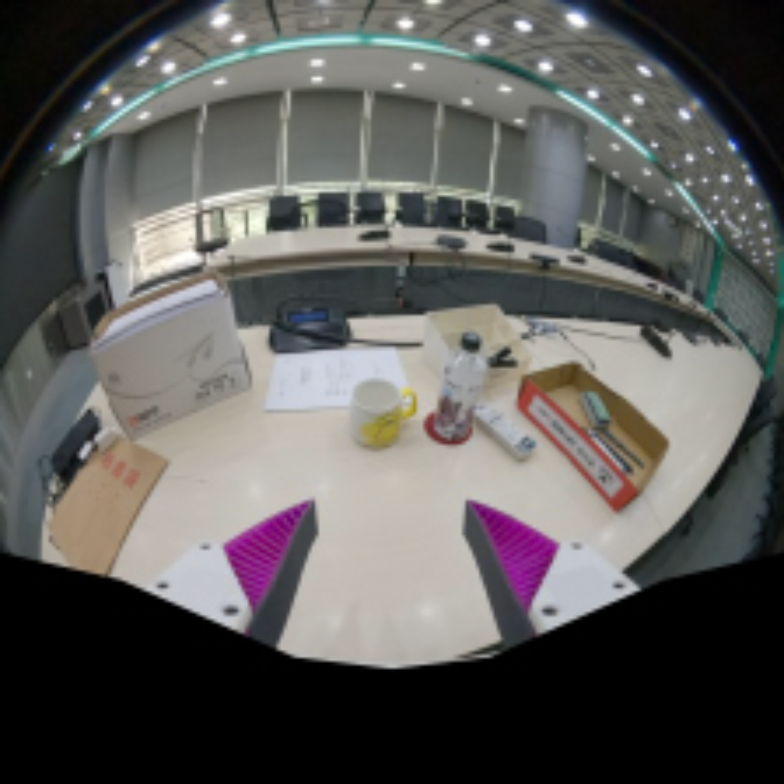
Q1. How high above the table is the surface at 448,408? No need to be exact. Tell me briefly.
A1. It's 7 cm up.

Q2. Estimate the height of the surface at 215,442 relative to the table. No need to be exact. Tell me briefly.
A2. Its height is 0 cm.

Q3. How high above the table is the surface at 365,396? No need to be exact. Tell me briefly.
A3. It's 6 cm up.

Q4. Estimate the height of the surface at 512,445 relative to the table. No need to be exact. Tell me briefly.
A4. It's 2 cm up.

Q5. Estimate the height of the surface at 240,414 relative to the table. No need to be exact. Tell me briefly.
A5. Its height is 0 cm.

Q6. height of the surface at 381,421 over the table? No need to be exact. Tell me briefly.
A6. It's 6 cm up.

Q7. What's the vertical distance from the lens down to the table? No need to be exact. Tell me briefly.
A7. It's 40 cm up.

